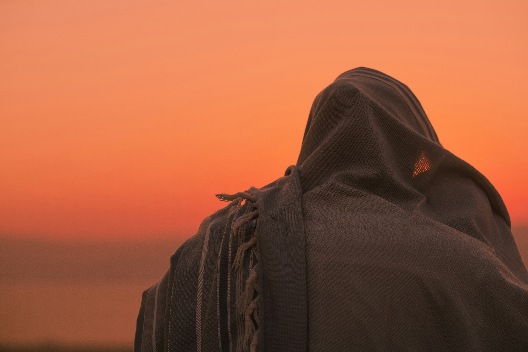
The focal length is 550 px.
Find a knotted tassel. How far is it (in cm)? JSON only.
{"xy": [247, 291], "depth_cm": 86.5}
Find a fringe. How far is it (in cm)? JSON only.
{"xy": [242, 254], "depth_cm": 90.3}
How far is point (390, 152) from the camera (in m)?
1.083
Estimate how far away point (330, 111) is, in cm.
111.6
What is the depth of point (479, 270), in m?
0.836
